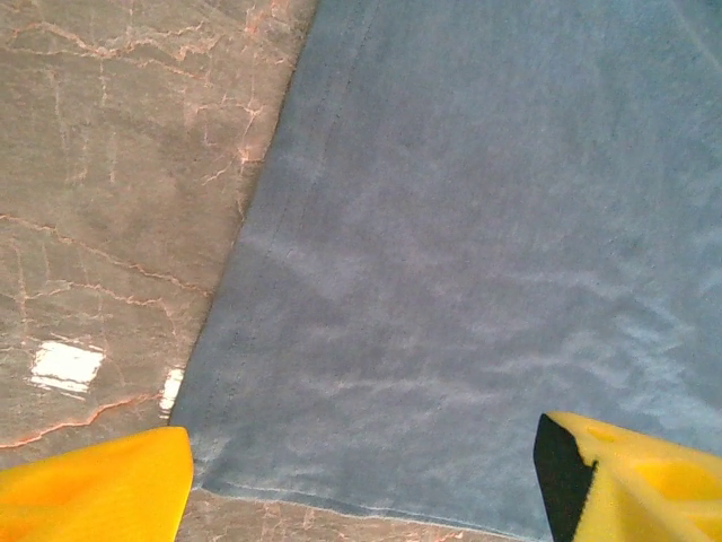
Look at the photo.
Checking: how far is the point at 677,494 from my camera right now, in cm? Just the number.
6.7
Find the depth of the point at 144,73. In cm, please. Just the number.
13.4
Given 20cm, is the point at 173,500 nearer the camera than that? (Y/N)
Y
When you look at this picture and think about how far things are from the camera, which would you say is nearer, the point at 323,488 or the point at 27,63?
point at 27,63
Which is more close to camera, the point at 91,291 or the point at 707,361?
point at 91,291
